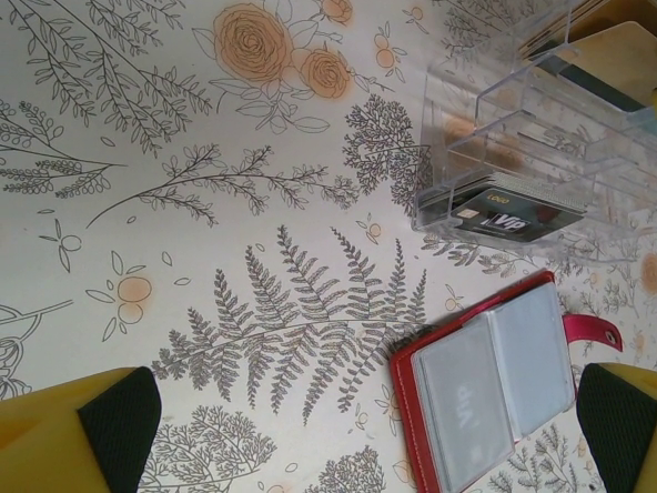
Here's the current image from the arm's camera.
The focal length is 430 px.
1. Please report the distance between the fingertips and the tray at (543, 137). Report lengths in cm.
approx. 29.2 cm
2. Report fingertip-to-black VIP card at (509, 219) range. Report lengths in cm.
approx. 19.0 cm
